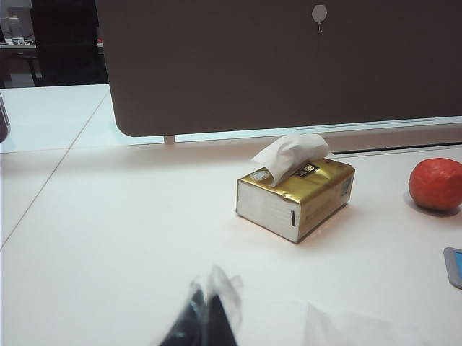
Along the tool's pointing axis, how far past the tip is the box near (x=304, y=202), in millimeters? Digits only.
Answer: 242
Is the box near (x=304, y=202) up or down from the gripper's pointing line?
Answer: down
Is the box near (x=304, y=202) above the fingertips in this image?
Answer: yes
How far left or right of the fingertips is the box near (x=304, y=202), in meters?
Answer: right: 0.082
